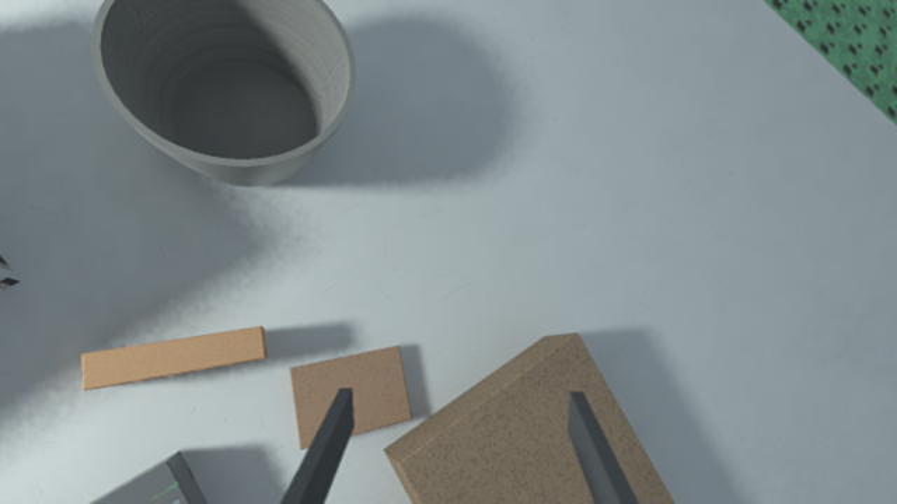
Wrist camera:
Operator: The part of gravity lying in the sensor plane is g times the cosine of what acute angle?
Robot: roughly 66 degrees
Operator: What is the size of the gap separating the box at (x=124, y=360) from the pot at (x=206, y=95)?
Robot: roughly 9 centimetres
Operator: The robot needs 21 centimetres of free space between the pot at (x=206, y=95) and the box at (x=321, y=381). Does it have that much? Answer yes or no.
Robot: no
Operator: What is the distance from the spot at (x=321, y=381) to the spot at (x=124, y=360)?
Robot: roughly 11 centimetres
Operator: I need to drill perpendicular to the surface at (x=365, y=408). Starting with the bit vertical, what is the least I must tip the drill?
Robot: roughly 0 degrees
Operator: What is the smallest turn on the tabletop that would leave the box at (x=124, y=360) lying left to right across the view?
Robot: roughly 11 degrees
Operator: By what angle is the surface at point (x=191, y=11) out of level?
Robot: roughly 77 degrees
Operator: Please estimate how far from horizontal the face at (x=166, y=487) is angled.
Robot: roughly 0 degrees
